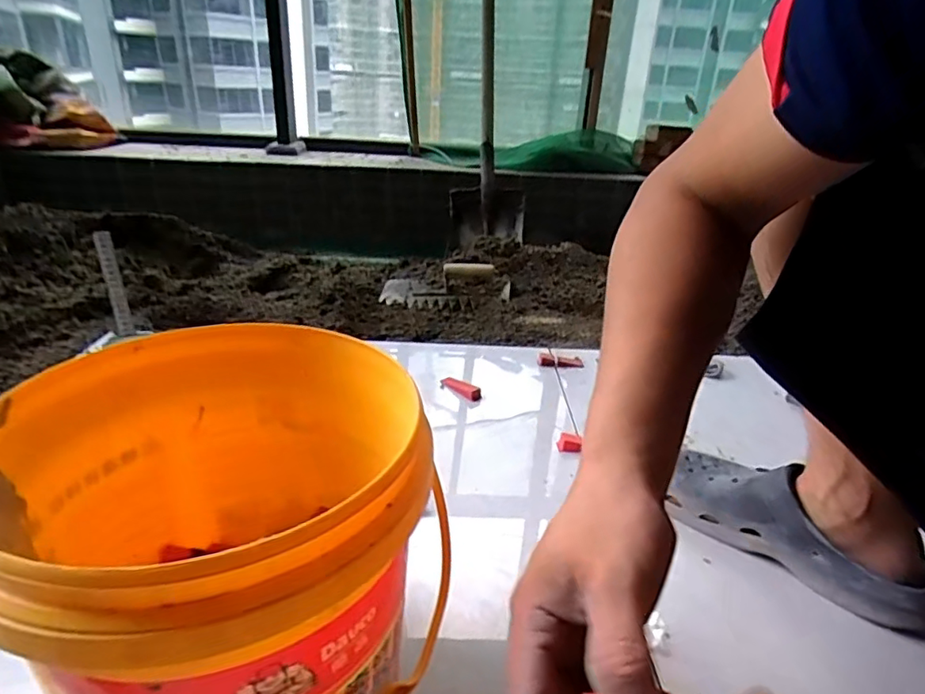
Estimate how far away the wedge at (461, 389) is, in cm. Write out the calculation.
Edge pixels: (441, 379), (481, 399)
Physical span: about 6.6 cm
Span in pixels = sqrt((481 - 441)^2 + (399 - 379)^2) = 45 px
Focal length: about 560 px
Distance from the camera = focal length * physical span / span in pixels = 560 * 6.6 / 45 = 82.1 cm
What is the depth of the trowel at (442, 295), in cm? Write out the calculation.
Edge pixels: (383, 285), (511, 285)
Physical span: about 27.9 cm
Span in pixels = 511 - 383 = 128 px
Distance from the camera = focal length * physical span / span in pixels = 560 * 27.9 / 128 = 122.1 cm
